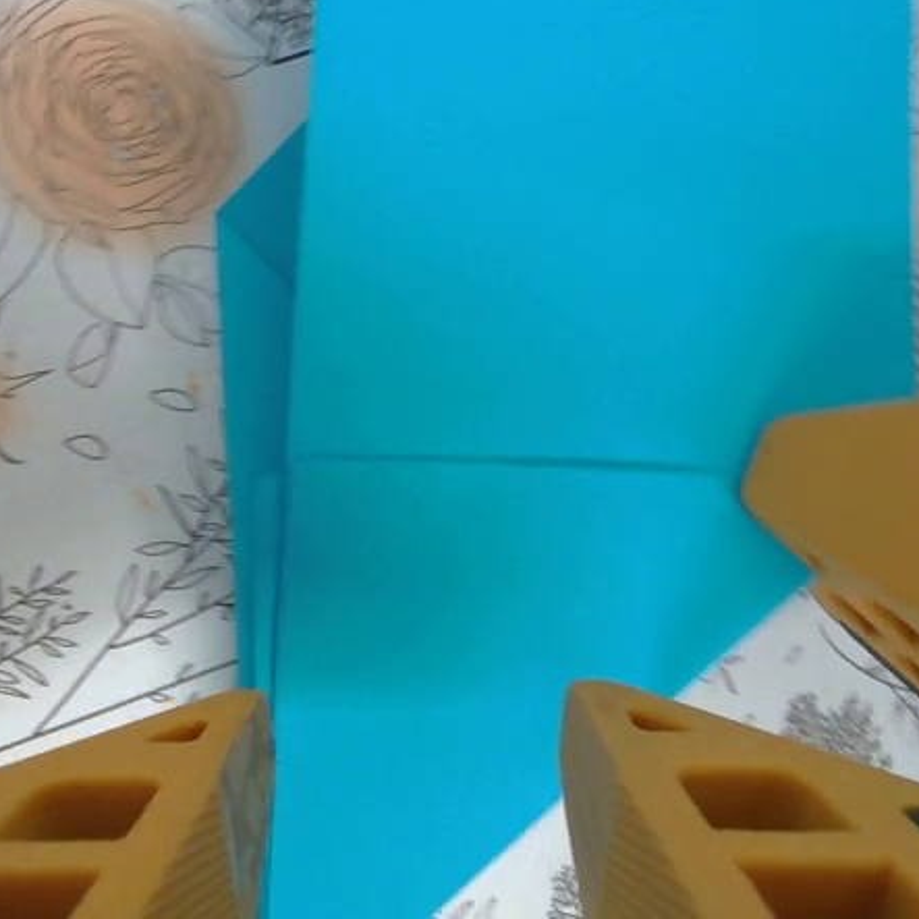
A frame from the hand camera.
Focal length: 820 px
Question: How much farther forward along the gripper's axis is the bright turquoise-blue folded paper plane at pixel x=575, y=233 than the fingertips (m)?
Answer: The bright turquoise-blue folded paper plane at pixel x=575, y=233: 0.055 m.

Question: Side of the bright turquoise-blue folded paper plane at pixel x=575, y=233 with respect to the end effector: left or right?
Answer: Should be right.

